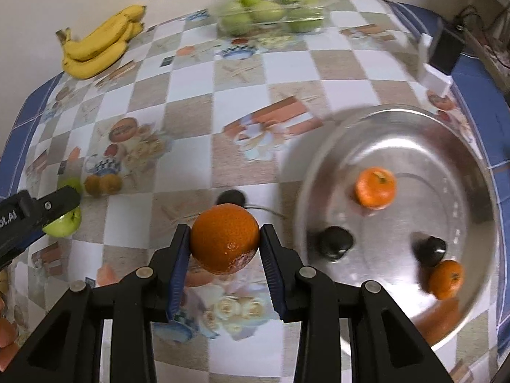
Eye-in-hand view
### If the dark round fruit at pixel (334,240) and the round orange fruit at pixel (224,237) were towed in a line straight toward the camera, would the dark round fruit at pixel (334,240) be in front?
no

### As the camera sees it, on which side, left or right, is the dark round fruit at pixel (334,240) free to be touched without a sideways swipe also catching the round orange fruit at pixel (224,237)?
right

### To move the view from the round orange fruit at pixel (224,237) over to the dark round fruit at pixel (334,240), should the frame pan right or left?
right

